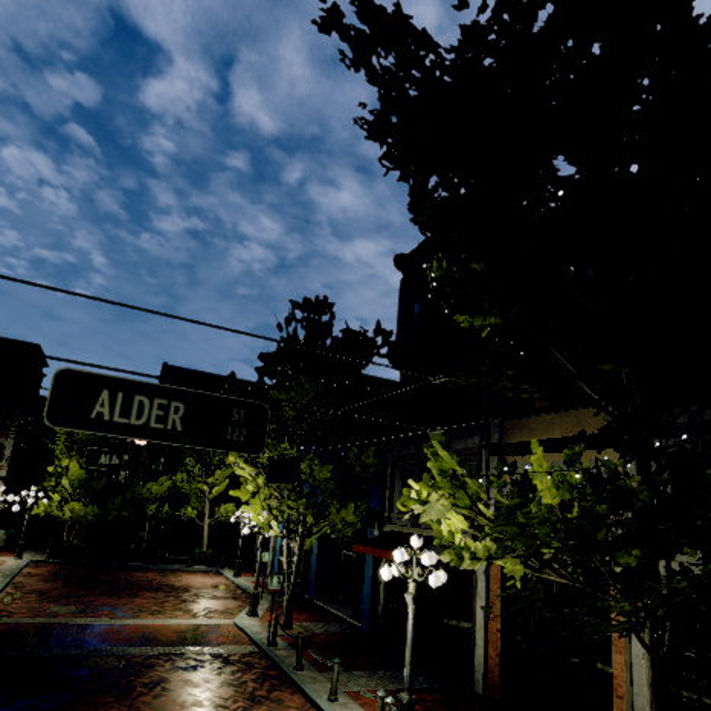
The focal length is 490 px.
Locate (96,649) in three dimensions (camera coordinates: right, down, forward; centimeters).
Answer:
(-677, 764, 1164)

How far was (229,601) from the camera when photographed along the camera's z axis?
63.0ft

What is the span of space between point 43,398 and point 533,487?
3948 centimetres

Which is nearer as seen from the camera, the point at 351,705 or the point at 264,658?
the point at 351,705

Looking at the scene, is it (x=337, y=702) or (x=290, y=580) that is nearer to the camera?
(x=337, y=702)

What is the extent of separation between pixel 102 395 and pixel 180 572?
25.3 m

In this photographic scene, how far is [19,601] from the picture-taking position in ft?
50.1

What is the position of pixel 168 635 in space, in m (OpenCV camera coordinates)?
(-5.62, 8.36, 13.56)

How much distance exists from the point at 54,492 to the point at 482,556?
26347 mm

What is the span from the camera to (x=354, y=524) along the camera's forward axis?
14.9 metres

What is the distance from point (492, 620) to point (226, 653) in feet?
23.6

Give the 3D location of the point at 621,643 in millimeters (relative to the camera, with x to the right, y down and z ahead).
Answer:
(5055, 5491, 9301)

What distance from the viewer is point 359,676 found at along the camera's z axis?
38.3ft

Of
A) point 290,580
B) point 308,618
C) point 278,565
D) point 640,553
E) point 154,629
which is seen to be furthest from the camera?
point 278,565

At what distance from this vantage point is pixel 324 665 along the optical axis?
12234 millimetres

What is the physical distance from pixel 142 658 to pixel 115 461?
522 cm

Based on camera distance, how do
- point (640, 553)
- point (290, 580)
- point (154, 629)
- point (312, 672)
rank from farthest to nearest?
1. point (290, 580)
2. point (154, 629)
3. point (312, 672)
4. point (640, 553)

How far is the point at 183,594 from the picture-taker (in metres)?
19.6

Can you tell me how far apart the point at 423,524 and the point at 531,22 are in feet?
45.4

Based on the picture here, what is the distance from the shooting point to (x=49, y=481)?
23.8 m

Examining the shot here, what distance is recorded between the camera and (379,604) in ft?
55.1

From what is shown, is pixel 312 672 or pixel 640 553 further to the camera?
pixel 312 672

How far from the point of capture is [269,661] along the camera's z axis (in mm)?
12405
